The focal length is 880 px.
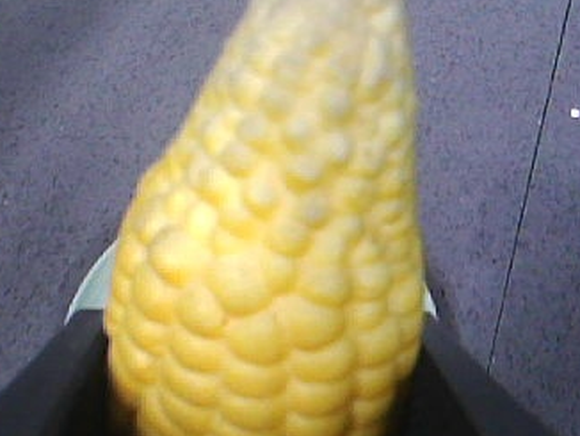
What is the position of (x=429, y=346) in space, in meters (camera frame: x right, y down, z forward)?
(0.017, 0.015, 0.107)

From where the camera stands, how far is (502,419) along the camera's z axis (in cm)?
9.2

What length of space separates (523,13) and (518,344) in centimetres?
26.3

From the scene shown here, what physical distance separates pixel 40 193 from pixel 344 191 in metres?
0.485

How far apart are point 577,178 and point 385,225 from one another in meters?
0.475

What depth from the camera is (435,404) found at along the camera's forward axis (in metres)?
0.098

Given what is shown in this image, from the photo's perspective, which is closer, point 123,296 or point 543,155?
point 123,296

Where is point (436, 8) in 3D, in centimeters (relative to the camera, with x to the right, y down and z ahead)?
(10.6, -15.2, 63.5)

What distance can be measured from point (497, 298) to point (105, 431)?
41.4 centimetres

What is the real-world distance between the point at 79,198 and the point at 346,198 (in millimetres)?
473

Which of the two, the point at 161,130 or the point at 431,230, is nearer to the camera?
the point at 431,230

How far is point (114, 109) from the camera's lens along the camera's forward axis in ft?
1.933

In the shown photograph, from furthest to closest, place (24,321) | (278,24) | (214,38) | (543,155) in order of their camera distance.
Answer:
(214,38), (543,155), (24,321), (278,24)

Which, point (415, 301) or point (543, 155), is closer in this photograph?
point (415, 301)

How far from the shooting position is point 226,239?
9.3cm

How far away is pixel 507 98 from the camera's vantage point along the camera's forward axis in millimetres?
583

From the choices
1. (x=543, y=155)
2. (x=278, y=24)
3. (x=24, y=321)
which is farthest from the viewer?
(x=543, y=155)

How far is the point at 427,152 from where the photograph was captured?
0.556 metres

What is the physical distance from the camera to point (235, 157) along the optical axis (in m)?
0.092

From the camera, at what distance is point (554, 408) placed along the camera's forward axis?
1.505 feet

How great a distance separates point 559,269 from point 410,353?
1.389 feet

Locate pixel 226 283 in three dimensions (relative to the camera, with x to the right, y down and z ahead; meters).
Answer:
(-0.007, 0.007, 0.094)

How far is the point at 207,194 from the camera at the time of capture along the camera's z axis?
0.310 feet
